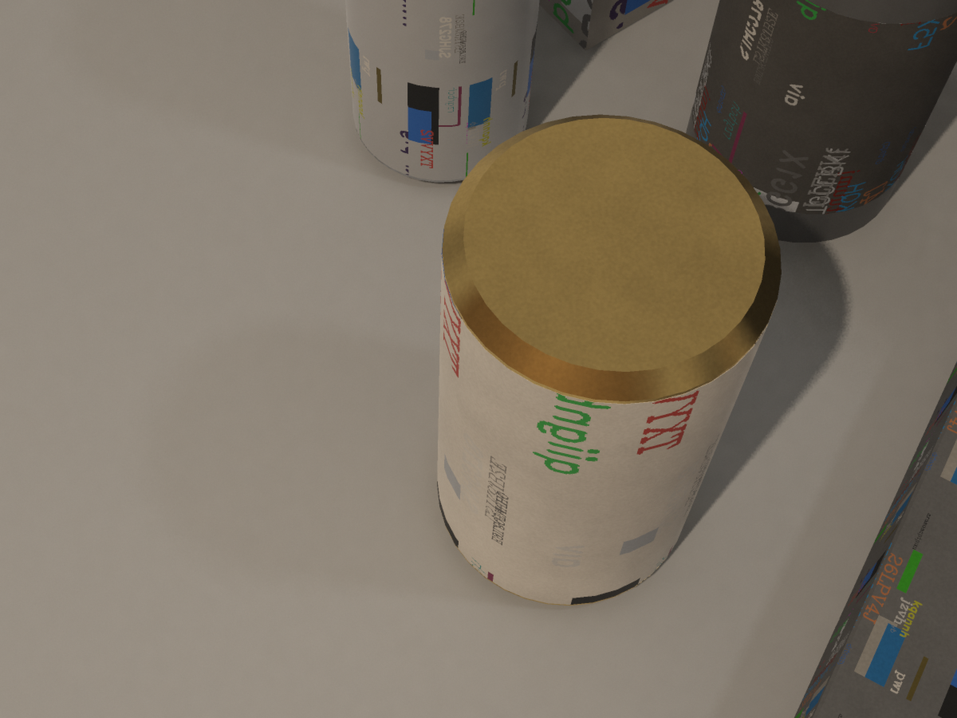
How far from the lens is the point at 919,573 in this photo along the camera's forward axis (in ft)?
1.09

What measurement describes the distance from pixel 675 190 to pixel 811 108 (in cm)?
10.6

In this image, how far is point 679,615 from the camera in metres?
0.37

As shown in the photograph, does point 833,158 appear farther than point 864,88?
Yes

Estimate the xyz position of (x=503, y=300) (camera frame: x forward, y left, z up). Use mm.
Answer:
(268, -5, 11)

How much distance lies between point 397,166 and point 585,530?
0.487ft

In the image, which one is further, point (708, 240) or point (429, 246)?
point (429, 246)

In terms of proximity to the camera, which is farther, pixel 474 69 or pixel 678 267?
pixel 474 69

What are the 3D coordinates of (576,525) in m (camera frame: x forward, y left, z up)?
(0.316, -0.022, -0.037)

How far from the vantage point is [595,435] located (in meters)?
0.28

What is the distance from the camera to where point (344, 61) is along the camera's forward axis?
45.0 centimetres

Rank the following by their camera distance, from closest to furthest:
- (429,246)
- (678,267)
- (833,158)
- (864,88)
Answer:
(678,267) → (864,88) → (833,158) → (429,246)

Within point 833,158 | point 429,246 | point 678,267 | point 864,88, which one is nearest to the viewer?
point 678,267

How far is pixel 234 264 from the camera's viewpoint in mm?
413

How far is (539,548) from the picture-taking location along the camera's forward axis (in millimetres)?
331

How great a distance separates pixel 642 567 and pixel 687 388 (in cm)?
10.0

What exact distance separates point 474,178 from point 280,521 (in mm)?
132

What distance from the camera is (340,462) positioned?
1.260 feet

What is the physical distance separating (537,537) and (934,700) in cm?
9.5

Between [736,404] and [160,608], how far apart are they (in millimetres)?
163

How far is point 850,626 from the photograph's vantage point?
1.090 ft

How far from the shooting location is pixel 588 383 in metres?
0.26

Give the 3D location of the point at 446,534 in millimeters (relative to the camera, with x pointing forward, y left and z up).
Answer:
(375, 8, -46)
